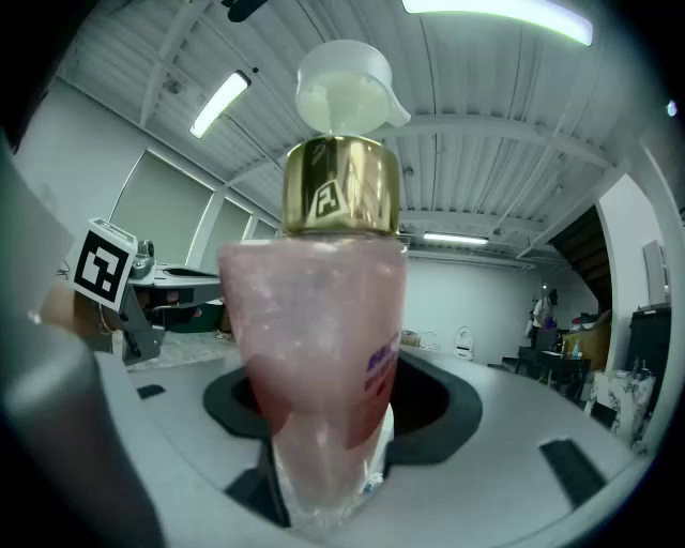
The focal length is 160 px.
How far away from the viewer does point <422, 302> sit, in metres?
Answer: 3.421m
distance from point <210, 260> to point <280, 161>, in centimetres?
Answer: 241.0cm
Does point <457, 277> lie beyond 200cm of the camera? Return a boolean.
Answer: true
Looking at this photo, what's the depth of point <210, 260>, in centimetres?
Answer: 271.1cm
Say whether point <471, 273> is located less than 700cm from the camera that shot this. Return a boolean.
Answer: true
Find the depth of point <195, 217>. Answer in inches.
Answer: 91.2in
